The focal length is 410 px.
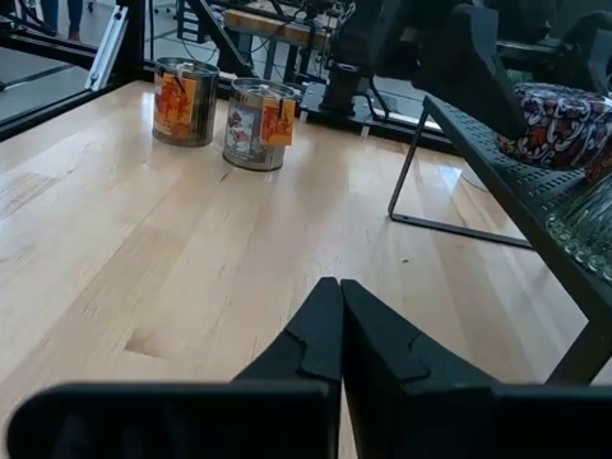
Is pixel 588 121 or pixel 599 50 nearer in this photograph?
pixel 588 121

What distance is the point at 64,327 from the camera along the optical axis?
9.83 inches

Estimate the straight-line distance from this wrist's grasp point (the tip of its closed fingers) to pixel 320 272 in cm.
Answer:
24.5

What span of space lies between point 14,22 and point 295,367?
917 millimetres

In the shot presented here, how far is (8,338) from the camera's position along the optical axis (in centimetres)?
23.5

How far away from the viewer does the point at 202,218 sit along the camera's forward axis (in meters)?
0.379

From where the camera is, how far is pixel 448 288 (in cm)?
37.4

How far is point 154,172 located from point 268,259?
0.171 m

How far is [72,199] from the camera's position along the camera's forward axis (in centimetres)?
35.9

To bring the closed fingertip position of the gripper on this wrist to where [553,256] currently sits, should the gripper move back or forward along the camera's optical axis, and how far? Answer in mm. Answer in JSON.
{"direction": "forward", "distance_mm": 75}

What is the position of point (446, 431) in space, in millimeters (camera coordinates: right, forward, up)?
(16, 46, -23)

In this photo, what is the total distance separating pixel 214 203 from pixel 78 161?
0.147m

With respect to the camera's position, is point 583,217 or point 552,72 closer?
point 583,217

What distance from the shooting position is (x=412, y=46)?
264mm

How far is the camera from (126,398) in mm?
34

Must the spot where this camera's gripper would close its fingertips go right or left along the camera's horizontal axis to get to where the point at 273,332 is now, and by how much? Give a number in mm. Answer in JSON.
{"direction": "left", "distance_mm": 33}

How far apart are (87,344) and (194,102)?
1.059 feet

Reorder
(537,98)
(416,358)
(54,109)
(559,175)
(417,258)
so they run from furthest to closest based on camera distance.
(54,109)
(417,258)
(559,175)
(537,98)
(416,358)

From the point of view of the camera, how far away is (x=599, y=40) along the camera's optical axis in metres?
0.274

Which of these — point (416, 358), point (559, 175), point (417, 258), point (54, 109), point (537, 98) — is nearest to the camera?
point (416, 358)

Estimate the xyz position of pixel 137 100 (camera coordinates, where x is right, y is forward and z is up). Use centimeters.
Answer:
(-24.3, 59.3, 18.6)

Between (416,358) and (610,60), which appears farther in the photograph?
(610,60)

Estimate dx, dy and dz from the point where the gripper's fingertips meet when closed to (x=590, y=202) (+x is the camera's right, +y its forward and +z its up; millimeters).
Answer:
(124, 85, 32)

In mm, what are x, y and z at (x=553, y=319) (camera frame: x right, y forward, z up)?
(224, 371, -81)

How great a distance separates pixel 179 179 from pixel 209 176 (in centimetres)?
3.4

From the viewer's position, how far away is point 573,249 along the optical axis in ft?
0.596

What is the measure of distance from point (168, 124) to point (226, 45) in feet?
0.860
